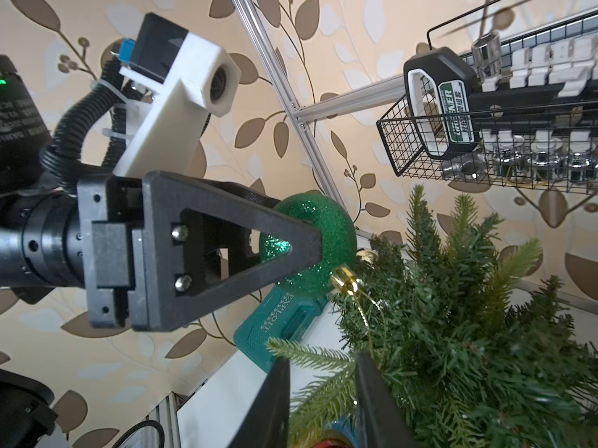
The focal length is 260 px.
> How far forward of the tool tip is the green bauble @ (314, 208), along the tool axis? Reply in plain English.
To be level with the green bauble @ (314, 208), the gripper must still advance 6.8 cm.
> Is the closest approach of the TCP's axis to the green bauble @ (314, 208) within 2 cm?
No.
